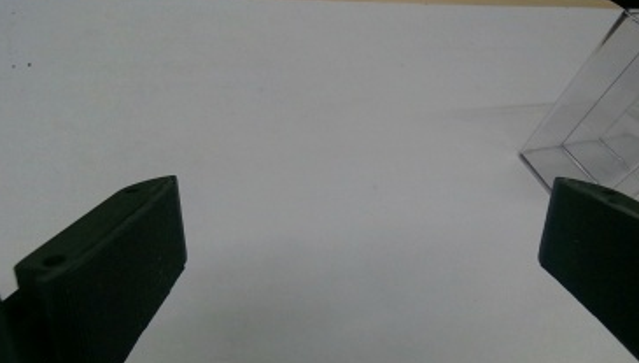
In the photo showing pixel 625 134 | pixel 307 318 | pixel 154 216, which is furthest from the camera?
pixel 625 134

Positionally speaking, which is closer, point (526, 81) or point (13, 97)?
point (13, 97)

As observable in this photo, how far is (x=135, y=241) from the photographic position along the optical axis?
0.07 meters

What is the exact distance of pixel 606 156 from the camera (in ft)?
0.66

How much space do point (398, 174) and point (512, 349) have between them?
0.11 metres

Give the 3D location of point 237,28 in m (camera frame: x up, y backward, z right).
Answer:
(0.124, -0.315, -0.067)

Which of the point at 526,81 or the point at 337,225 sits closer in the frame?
the point at 337,225

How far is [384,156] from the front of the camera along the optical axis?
0.24 metres

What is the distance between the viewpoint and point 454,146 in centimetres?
25.7

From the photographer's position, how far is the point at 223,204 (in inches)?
7.88

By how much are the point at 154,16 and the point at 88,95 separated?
0.11 m

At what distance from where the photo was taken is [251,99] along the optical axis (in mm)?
258

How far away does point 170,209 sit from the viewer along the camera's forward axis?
0.277ft

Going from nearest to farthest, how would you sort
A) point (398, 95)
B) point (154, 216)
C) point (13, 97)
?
point (154, 216) → point (13, 97) → point (398, 95)

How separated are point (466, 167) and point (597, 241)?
17.1 cm

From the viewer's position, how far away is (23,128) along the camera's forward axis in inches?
8.50

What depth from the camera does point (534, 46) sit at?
1.228 feet

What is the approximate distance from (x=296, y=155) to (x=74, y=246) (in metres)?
0.17

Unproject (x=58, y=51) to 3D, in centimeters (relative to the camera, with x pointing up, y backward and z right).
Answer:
(8.7, -26.5, -17.5)

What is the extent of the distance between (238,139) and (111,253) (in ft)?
0.56

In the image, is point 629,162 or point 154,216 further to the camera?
point 629,162

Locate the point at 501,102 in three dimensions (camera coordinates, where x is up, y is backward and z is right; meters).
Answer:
(0.064, -0.301, 0.148)

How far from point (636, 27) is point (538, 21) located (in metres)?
0.28
